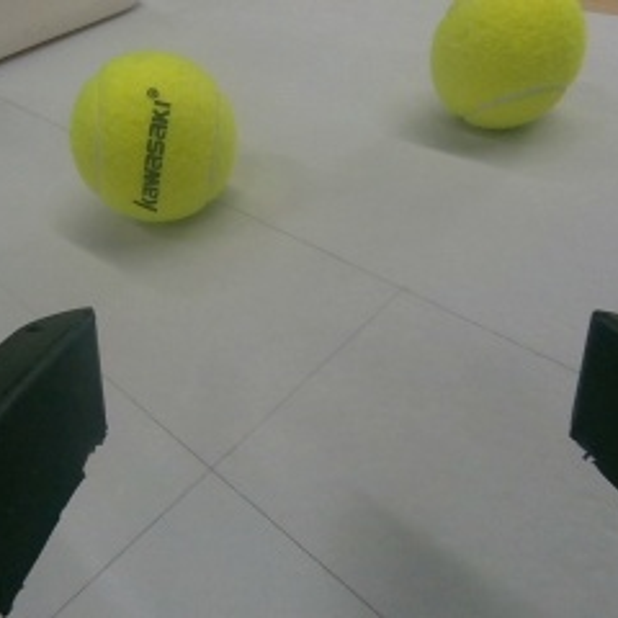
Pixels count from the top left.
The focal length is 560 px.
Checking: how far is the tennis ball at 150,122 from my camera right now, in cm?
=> 19.9 cm.
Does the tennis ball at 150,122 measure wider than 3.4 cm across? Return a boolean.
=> True
